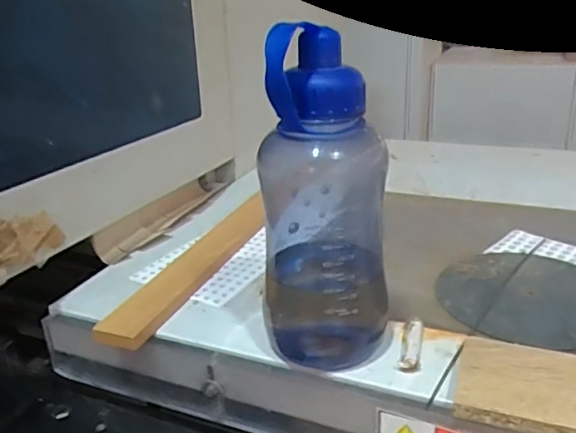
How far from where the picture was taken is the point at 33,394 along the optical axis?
0.629m

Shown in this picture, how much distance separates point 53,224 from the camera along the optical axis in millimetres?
590

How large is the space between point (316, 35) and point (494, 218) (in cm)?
43.5

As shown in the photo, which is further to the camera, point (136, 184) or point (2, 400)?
point (136, 184)

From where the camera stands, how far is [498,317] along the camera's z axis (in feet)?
1.742

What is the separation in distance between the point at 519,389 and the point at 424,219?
13.28 inches

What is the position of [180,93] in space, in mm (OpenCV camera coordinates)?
(-155, -177, 814)

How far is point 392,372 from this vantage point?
1.527 feet

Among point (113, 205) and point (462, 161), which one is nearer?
point (113, 205)

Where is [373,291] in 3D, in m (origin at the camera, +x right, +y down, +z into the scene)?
(0.071, 0.062, 0.469)

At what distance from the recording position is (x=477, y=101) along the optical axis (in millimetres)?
2176

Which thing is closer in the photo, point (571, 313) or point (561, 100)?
point (571, 313)

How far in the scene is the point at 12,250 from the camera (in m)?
0.549

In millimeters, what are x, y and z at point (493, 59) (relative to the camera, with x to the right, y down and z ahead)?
(791, -605, 2182)

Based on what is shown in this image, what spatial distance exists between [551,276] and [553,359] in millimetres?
170

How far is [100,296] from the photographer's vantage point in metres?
0.620

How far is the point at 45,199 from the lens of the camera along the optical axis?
1.877ft

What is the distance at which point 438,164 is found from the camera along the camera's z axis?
0.950 m

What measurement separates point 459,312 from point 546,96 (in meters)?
1.804

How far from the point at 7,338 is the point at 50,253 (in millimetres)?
176

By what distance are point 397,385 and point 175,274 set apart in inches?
10.85

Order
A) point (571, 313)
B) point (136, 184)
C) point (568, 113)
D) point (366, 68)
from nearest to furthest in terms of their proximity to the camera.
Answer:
1. point (571, 313)
2. point (136, 184)
3. point (366, 68)
4. point (568, 113)

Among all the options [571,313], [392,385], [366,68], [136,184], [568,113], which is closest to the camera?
[392,385]
